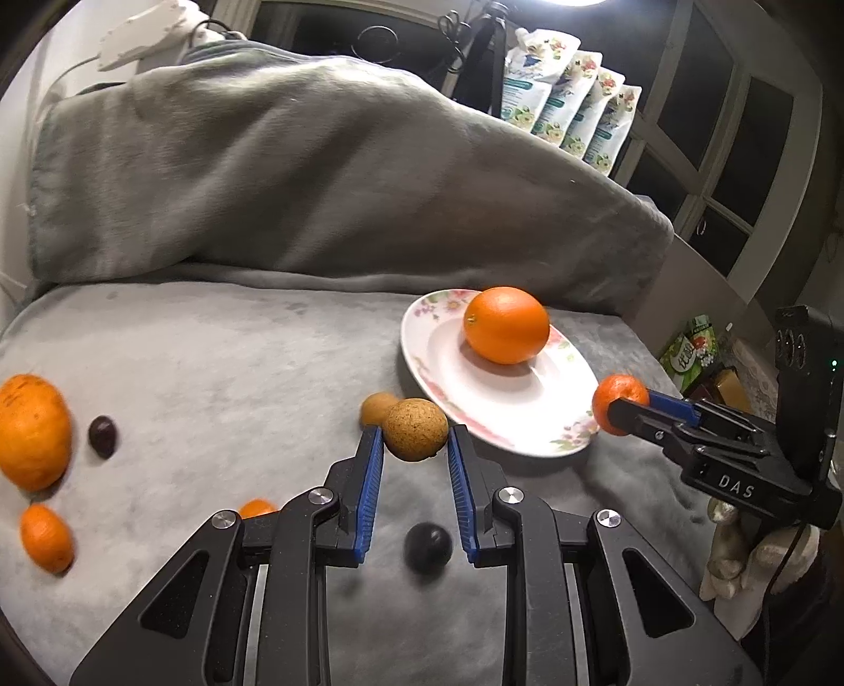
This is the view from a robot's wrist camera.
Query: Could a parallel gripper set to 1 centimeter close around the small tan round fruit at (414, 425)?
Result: no
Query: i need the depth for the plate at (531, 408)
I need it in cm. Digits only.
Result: 24.9
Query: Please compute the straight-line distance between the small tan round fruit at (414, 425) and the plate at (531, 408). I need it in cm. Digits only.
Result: 16.8
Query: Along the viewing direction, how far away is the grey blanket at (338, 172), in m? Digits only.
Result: 0.239
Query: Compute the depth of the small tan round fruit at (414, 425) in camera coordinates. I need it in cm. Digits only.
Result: 11.2
